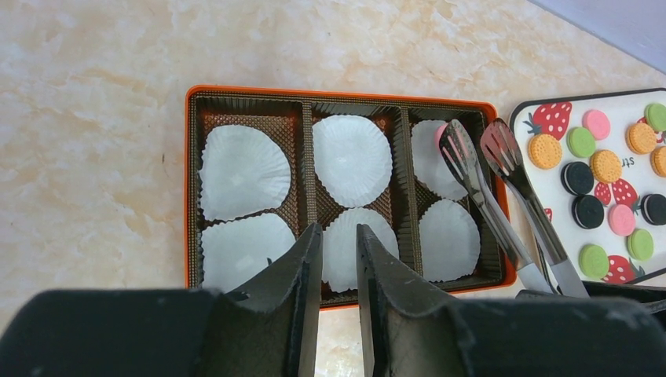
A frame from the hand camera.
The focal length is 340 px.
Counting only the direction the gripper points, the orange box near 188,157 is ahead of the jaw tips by 12.5 centimetres.
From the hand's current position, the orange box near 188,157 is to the left.
